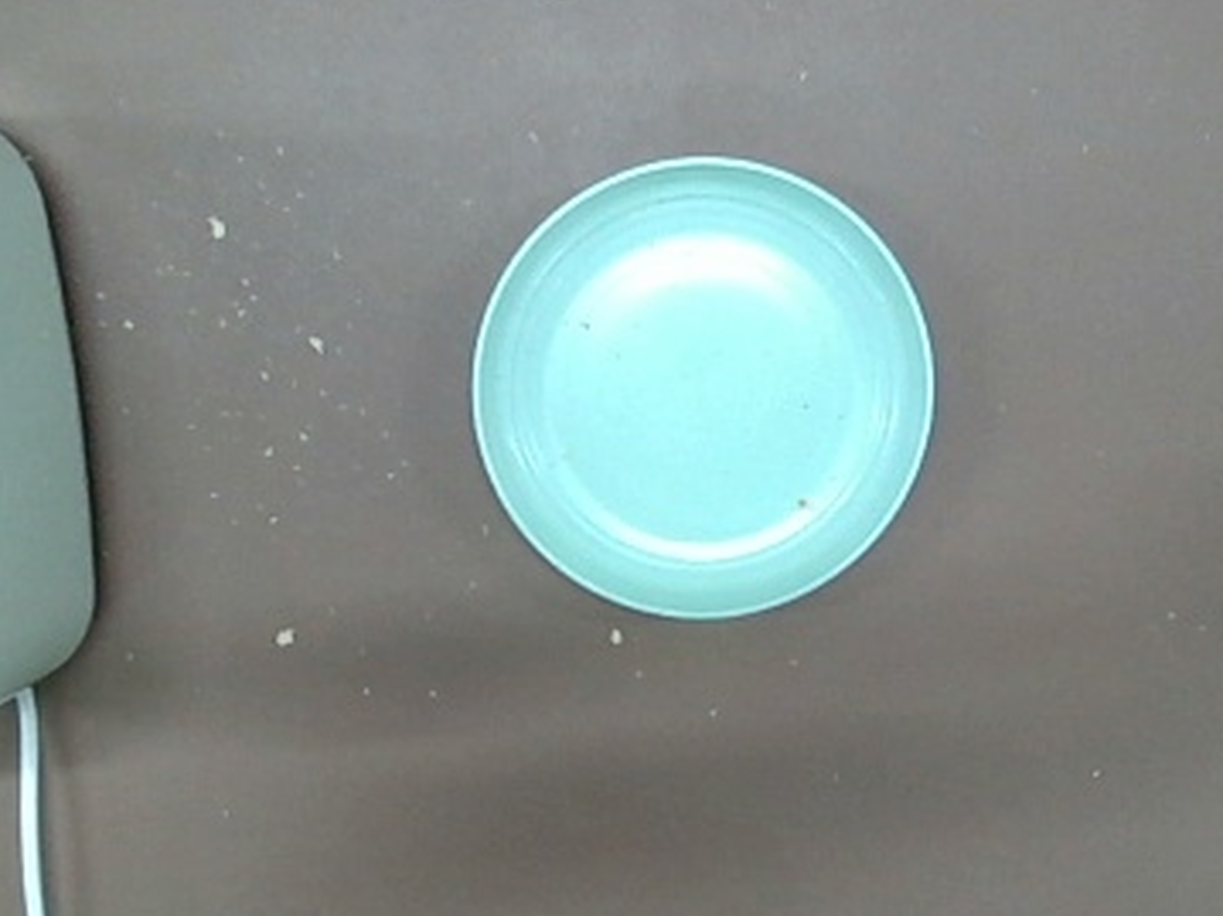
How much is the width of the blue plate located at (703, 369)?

19.9 centimeters.

